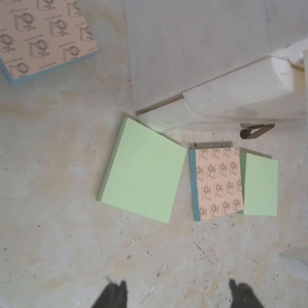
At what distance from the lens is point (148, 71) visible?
23.4cm

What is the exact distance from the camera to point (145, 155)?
254mm

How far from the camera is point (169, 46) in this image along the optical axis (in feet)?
0.674

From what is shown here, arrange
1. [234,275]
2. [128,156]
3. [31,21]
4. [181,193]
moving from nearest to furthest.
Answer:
1. [31,21]
2. [128,156]
3. [181,193]
4. [234,275]

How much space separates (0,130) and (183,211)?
0.623 ft

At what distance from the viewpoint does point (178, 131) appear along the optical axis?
28.7 centimetres

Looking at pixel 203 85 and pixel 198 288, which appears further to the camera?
pixel 198 288

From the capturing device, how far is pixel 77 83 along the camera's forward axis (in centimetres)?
22.9

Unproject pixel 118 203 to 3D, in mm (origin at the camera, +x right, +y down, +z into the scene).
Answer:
(-30, 41, 236)

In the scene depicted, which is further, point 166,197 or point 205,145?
point 205,145

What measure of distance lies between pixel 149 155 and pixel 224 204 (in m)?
0.121

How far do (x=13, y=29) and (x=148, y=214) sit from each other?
18.2 centimetres

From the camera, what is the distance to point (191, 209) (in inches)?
11.66

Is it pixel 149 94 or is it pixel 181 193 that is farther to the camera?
pixel 181 193

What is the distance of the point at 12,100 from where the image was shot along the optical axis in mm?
201

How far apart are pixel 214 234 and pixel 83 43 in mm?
244

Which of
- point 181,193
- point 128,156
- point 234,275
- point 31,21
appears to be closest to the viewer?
point 31,21

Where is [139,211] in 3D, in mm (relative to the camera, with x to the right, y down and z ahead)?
(-12, 50, 247)

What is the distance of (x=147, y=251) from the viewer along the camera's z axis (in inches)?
10.31

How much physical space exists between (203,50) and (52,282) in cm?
20.2

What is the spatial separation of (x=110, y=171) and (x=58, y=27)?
121 millimetres

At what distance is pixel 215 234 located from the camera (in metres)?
0.317

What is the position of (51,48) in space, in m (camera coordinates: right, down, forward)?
(-0.082, -0.080, 0.208)
